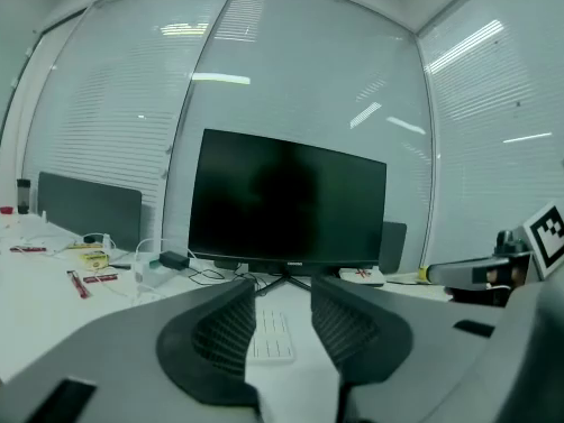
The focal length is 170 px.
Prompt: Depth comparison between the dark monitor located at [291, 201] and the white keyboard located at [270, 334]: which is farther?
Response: The more distant is the dark monitor.

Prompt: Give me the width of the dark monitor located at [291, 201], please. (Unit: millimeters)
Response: roughly 355 mm

